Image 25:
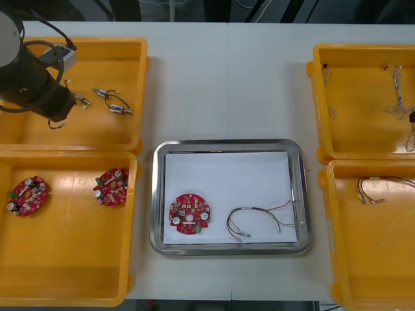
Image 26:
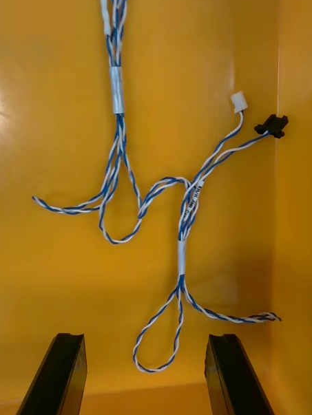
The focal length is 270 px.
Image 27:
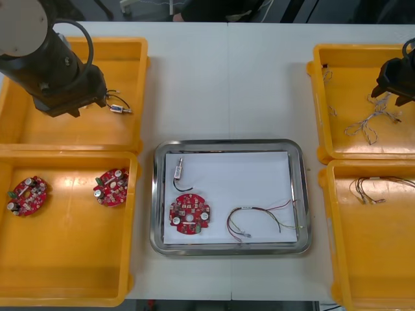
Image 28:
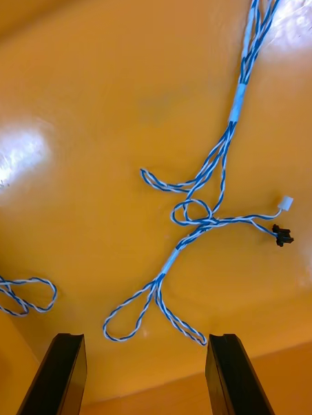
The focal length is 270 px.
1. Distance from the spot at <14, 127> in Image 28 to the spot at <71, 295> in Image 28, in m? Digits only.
0.12
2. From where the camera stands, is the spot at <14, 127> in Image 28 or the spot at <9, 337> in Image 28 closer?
spot at <14, 127> in Image 28
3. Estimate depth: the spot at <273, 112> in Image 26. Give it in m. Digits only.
0.13
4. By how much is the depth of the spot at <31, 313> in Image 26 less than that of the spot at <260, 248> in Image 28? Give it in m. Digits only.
0.03
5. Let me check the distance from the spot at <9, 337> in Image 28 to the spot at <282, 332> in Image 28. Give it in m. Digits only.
0.20
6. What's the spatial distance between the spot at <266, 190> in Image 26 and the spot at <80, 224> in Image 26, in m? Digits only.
0.10
